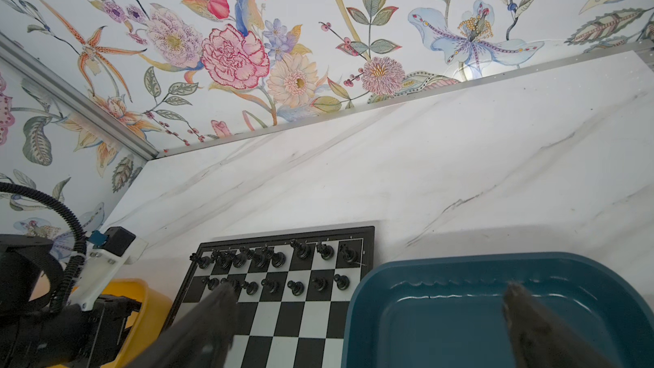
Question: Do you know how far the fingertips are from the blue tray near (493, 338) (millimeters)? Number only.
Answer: 252

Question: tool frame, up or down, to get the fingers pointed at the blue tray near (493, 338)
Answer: down

